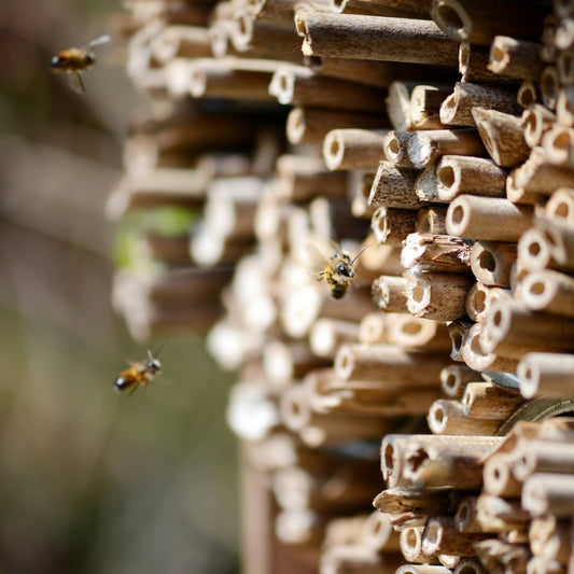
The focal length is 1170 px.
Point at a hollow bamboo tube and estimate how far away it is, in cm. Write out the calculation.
Location: (373, 38)
Edge pixels: (297, 29), (457, 49)
Apparent size = √((457 − 297)² + (49 − 29)²) = 161 px
Physical size ≈ 3.6 cm
Depth = focal length × physical size / apparent size = 1170 × 3.6 / 161 = 26.2 cm
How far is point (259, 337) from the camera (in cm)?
37.4
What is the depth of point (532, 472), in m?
0.233
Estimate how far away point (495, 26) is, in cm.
24.3
